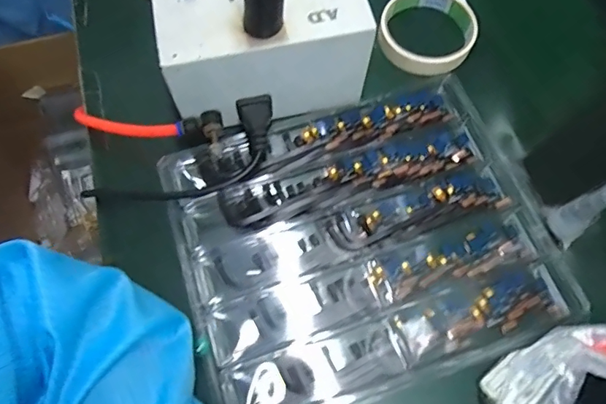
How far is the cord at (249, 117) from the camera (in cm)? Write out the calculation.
Endpoints: (75, 120), (273, 107)
True span ≈ 16.2 cm
Span in pixels = √((273 - 75)² + (120 - 107)²) = 198 px
Focal length ≈ 480 px
Distance = focal length · true span / span in pixels = 480 · 16.2 / 198 = 39.3 cm
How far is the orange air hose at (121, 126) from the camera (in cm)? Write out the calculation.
Endpoints: (72, 116), (182, 133)
True span ≈ 9.6 cm
Span in pixels = √((182 - 72)² + (133 - 116)²) = 111 px
Distance = focal length · true span / span in pixels = 480 · 9.6 / 111 = 41.5 cm
